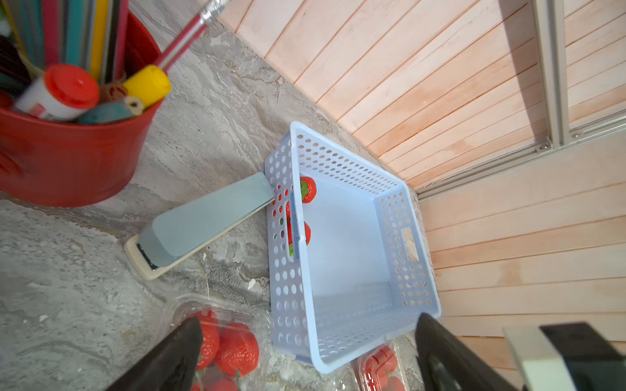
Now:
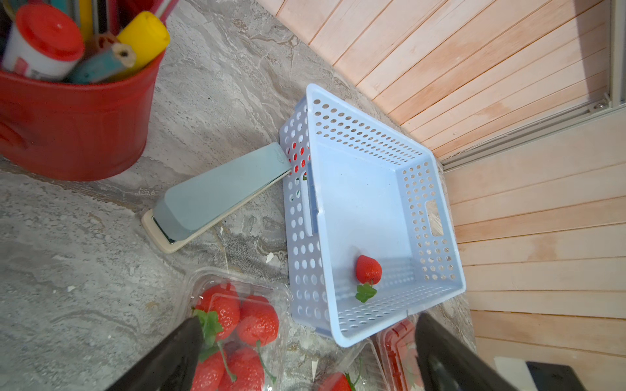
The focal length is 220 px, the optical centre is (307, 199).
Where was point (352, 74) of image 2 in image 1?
[333, 111]
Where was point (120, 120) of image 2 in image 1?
[116, 153]
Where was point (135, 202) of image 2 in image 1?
[118, 228]
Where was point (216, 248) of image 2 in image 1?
[197, 275]
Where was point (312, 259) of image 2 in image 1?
[293, 285]
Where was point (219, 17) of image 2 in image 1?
[212, 58]
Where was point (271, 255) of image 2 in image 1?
[253, 281]
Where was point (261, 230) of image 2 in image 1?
[244, 256]
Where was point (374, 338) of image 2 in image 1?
[354, 366]
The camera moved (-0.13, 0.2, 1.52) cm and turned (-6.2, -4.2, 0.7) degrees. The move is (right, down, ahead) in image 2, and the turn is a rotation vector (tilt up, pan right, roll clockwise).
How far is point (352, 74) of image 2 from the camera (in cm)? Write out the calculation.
Same point in image 1: (333, 111)
Lens distortion: small, but non-square pixels can throw off triangulation
Depth ≈ 49.4 cm
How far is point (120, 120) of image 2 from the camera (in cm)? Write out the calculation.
Same point in image 1: (116, 153)
Lens distortion: small
Without the rotation = (116, 153) rotated by (6.2, 4.2, -0.7) degrees = (137, 133)
Shift in x = 137 - 120 = 17 px
Pixels from centre = 137 - 307 = -170 px
Depth = (focal length * move right - pixels from centre * move ahead) / shift = (220 * (-0.13) - (-170) * 1.52) / 17 = (-28.6 - (-258.4)) / 17 = 229.8 / 17 = 13.5 cm
